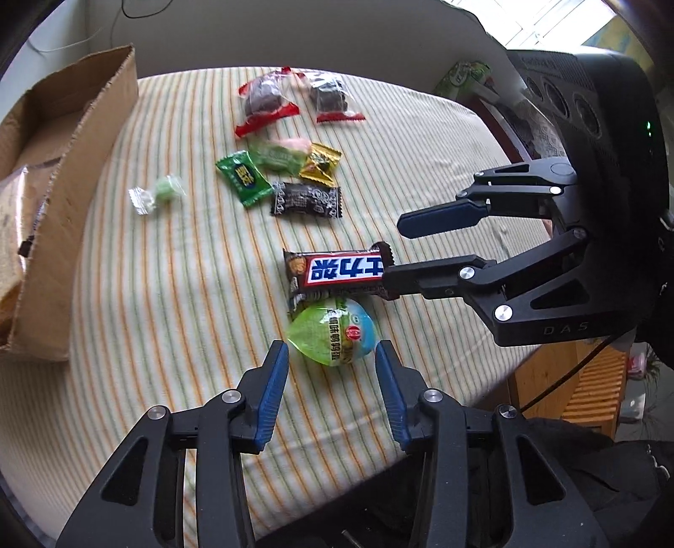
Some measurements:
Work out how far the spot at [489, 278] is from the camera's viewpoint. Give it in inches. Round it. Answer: About 4 in.
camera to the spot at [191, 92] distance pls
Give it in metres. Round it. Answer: About 0.18 m.
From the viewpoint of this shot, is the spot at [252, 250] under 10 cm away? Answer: No.
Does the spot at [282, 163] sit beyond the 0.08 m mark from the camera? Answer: Yes.
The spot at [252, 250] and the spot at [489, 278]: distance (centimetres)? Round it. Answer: About 13 cm.
